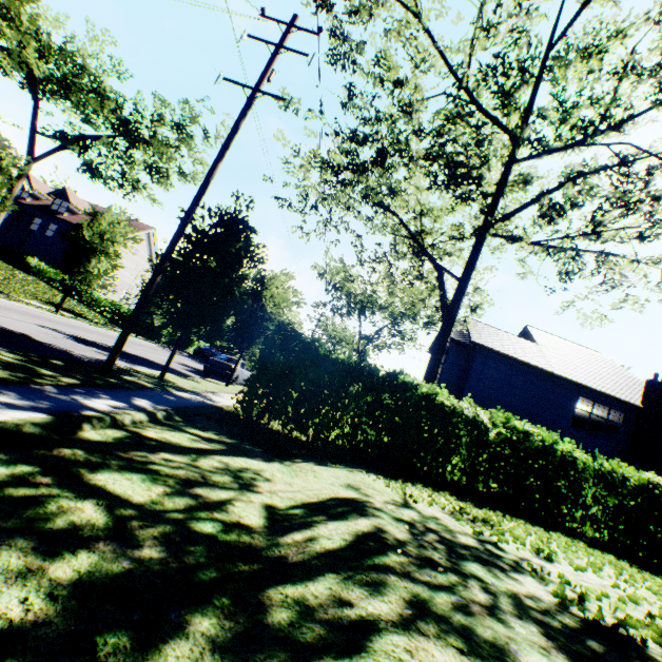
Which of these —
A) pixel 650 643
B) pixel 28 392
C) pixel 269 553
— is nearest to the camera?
pixel 269 553

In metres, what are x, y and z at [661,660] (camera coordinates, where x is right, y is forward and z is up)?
(3.06, 3.10, -3.04)

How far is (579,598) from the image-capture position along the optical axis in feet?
12.9

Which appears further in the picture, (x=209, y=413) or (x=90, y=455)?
(x=209, y=413)

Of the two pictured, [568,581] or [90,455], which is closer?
[90,455]

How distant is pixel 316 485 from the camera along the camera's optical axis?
5849mm

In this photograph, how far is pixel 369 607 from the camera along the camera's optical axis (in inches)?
97.3

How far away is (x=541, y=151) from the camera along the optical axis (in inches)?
376

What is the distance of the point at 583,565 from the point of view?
5.70 m

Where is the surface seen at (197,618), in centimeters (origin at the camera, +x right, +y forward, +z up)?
(-83, 212, -180)

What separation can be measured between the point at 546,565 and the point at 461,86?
1073 centimetres

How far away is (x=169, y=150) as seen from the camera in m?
24.6

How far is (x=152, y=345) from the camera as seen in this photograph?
27711 mm

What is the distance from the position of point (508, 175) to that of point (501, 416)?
7188mm

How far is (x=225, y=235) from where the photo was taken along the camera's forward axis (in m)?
11.5

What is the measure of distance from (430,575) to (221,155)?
414 inches

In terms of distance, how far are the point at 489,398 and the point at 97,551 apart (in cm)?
2048

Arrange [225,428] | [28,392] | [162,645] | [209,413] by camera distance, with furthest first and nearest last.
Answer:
1. [209,413]
2. [225,428]
3. [28,392]
4. [162,645]

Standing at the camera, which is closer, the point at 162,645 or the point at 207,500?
the point at 162,645

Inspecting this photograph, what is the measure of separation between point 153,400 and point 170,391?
2027mm

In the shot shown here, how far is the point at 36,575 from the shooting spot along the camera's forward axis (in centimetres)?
206

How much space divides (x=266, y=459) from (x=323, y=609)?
4.66 m

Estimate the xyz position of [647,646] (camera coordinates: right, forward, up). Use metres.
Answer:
(3.05, 3.22, -3.04)
